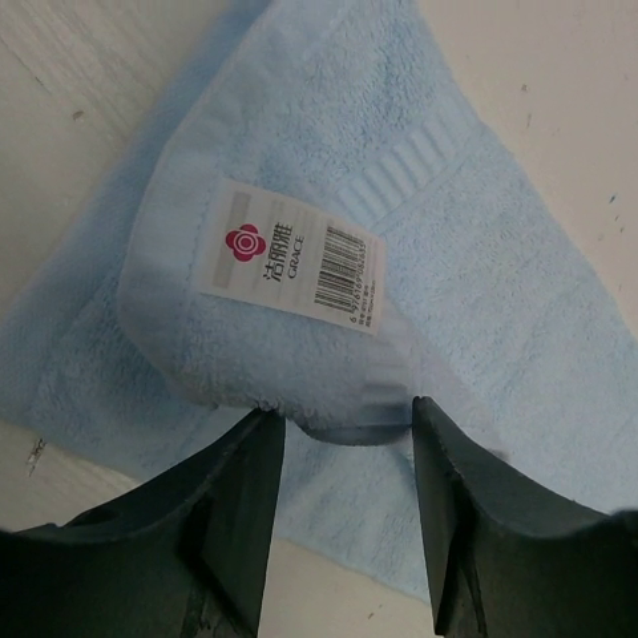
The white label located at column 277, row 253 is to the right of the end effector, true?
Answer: no
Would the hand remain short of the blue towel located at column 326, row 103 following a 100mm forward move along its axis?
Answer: no
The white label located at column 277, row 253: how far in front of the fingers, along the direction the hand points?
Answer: Approximately 23mm.
